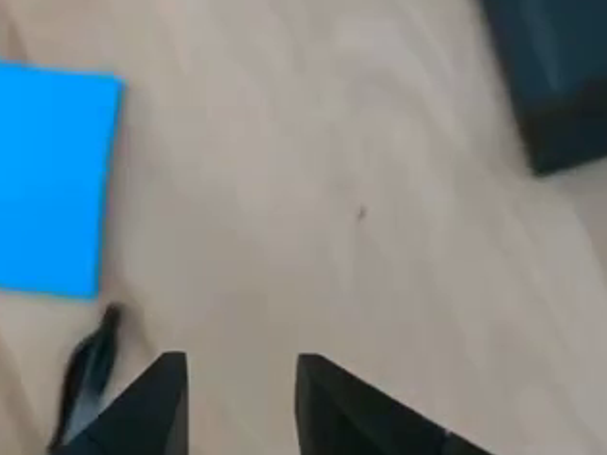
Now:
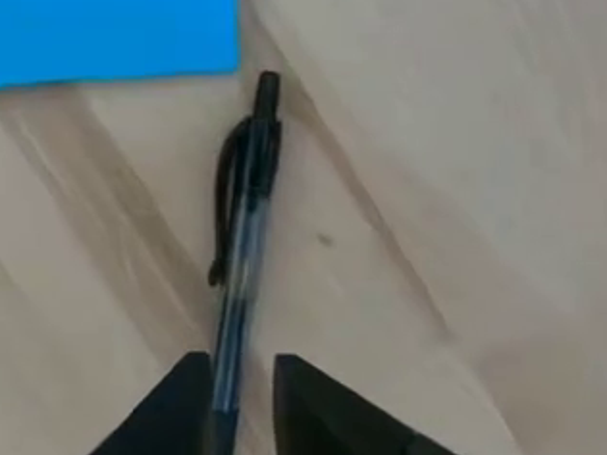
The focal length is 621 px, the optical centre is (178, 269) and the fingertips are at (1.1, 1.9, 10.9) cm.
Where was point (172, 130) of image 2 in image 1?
[41, 328]
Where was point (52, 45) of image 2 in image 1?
out of view
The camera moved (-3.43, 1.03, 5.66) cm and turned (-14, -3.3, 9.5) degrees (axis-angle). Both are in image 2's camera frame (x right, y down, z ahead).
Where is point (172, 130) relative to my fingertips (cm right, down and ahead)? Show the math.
Same point in image 1: (41, 328)
Lens distortion: small
Corrected for the turn = (41, 328) rotated by (14, 3.3, -9.5) degrees = (77, 195)
Parallax in x = 77 − 172 = -95 px
Pixels from centre = 77 − 178 = -101 px
Depth = (focal length × move right − pixels from centre × move ahead) ÷ parallax = (621 × (-3.43) − (-101) × 5.66) ÷ (-95) = (-2130.03 − (-571.66)) ÷ (-95) = -1558.37 ÷ (-95) = 16.4 cm
Right of the camera = (x − centre x) × depth ÷ focal length = (172 − 178) × 16.4 ÷ 621 = -0.2 cm
Down from the camera = (y − centre y) × depth ÷ focal length = (130 − 269) × 16.4 ÷ 621 = -3.7 cm
Offset = (right, down, depth) − fingertips = (-0.2, -3.7, 16.4) − (1.1, 1.9, 10.9) = (-1.3, -5.6, 5.5) cm
Is that point where the fingertips would close? no
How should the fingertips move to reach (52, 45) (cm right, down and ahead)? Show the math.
Same point in image 1: out of view, so can't triangulate
Depth ≈ 15.2 cm
Right of the camera = (x − centre x) × depth ÷ focal length = (52 − 178) × 15.2 ÷ 621 = -3.1 cm
Down from the camera = (y − centre y) × depth ÷ focal length = (45 − 269) × 15.2 ÷ 621 = -5.5 cm
Offset = (right, down, depth) − fingertips = (-3.1, -5.5, 15.2) − (1.1, 1.9, 10.9) = (-4.2, -7.4, 4.3) cm
Is that point where the fingertips would close? no
